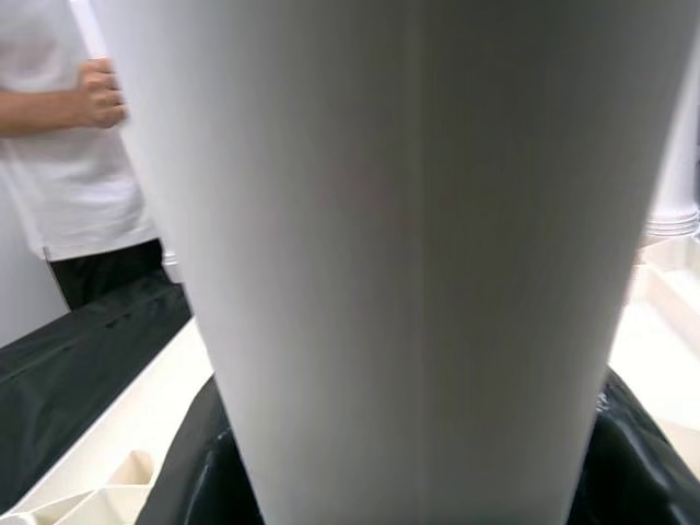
Question: What's the length of the vector from point [236, 147] to point [418, 47]? (in centimetres) Reply in plain English.
Answer: Point [236, 147] and point [418, 47] are 1.8 centimetres apart.

Question: Tell me the distance from the camera to point [53, 208]. (in centimetres) Reply in plain English.
Answer: The camera sees point [53, 208] at a depth of 83.0 centimetres.

Question: how far is it point [245, 229] to point [53, 208]
(in centimetres) Reply in plain English.
Answer: The direct distance between point [245, 229] and point [53, 208] works out to 95.3 centimetres.

Question: Any idea how far point [343, 78] is from point [98, 216]? (in centimetres) Reply in plain English.
Answer: The Euclidean distance from point [343, 78] to point [98, 216] measures 93.6 centimetres.

Question: Report the depth value at point [343, 78]. (in centimetres) Reply in plain English.
Answer: Seen from the camera, point [343, 78] lies at a depth of 3.8 centimetres.

